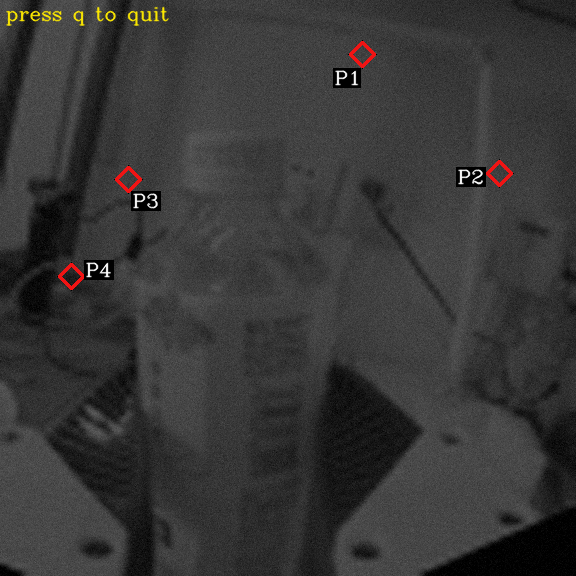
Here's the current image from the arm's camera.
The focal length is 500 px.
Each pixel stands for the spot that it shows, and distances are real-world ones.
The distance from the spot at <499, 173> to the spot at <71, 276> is 55 cm.
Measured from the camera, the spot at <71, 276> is 62 cm away.
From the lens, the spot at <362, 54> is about 54 cm away.
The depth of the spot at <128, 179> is 64 cm.
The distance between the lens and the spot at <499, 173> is 54 cm.
